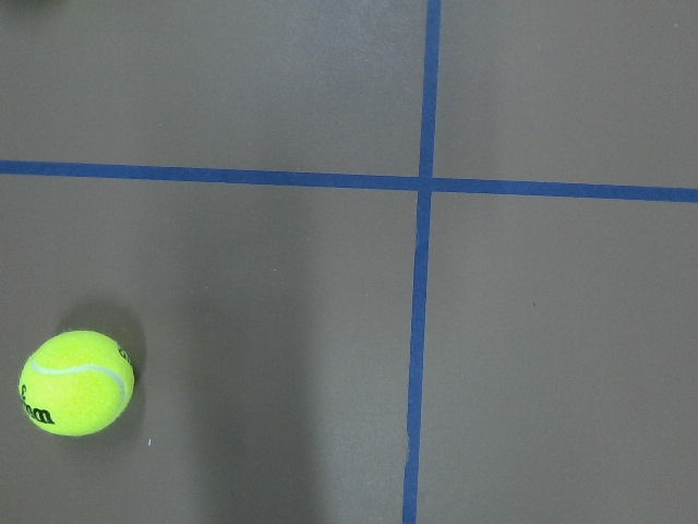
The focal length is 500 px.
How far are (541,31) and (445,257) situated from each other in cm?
17.9

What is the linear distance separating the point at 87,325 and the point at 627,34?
17.75 inches

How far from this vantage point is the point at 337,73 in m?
0.370

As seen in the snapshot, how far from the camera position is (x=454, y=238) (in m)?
0.368

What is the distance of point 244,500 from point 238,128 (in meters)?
0.274

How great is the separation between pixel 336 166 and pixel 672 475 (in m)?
0.334

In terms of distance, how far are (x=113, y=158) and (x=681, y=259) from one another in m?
0.423

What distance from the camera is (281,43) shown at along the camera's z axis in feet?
1.216

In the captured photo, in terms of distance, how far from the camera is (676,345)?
365mm

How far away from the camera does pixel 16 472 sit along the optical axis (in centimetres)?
37.3

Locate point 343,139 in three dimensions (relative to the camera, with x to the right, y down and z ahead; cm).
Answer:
(-0.5, -8.9, 37.0)

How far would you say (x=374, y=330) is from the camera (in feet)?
1.212

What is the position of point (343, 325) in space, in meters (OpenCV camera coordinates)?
(-0.005, 0.048, 0.370)

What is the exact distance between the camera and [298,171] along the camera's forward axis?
37.0cm

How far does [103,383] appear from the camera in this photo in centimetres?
31.8

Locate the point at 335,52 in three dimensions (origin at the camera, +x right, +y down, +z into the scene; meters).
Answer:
(-0.010, -0.152, 0.370)

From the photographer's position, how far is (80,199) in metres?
0.373
